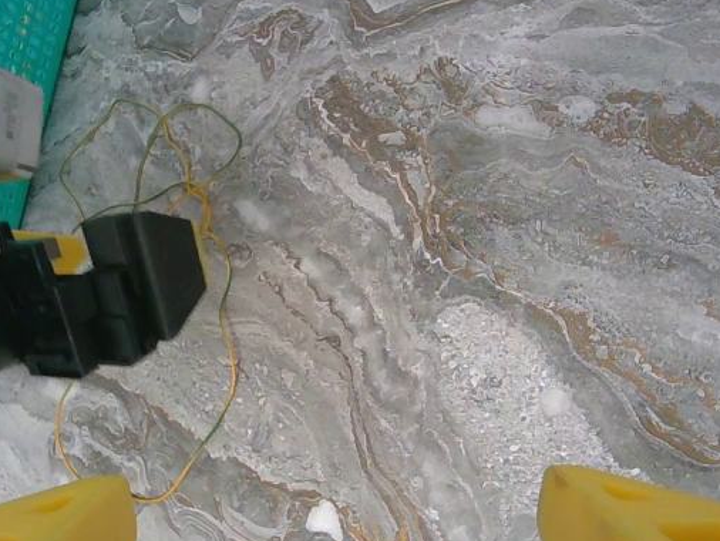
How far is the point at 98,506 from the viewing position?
0.079 meters

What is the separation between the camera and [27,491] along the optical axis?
0.374 m

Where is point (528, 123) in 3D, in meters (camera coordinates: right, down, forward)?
(0.081, -0.071, 0.276)

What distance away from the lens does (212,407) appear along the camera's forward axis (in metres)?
0.320

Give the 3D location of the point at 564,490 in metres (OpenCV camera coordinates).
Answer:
(0.031, 0.034, 0.085)

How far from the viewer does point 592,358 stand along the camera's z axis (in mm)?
240

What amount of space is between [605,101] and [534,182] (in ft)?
0.156

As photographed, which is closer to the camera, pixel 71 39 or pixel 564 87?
pixel 564 87

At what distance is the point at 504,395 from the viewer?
9.92 inches

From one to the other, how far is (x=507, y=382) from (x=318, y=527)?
12.0 cm

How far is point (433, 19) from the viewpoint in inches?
12.33

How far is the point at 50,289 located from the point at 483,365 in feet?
0.620

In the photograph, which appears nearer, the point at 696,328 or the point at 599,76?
the point at 696,328

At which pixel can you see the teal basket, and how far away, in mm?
(0, 2), 398 mm

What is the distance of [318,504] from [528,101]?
227 mm

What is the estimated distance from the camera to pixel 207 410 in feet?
1.055

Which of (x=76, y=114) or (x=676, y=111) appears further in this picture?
(x=76, y=114)

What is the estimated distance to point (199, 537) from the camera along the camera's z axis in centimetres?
30.4
